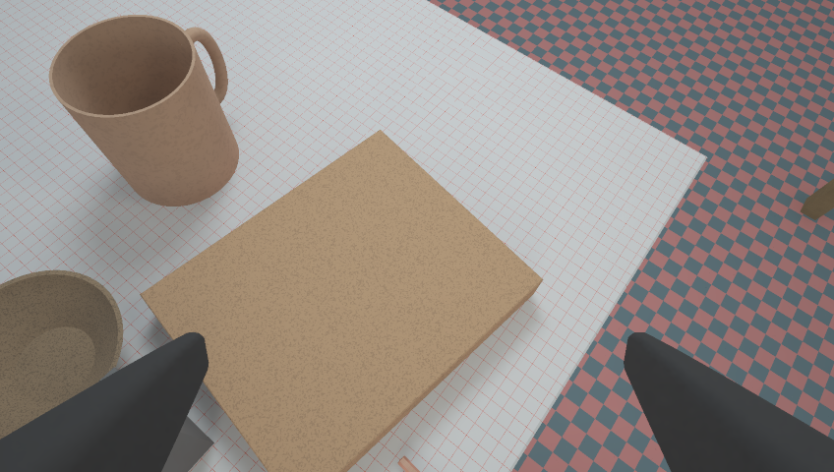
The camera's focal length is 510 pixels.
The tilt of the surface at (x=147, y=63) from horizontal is 90 deg.
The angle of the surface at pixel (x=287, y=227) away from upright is 90 deg.
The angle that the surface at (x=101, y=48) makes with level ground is 90 deg.
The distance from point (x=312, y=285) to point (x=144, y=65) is 22.2 cm.
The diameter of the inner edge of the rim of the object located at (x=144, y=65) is 8.9 cm.
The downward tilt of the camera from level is 63 deg.
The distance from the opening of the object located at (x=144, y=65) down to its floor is 10.5 cm.
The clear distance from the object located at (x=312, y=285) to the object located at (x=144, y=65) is 5.8 cm.
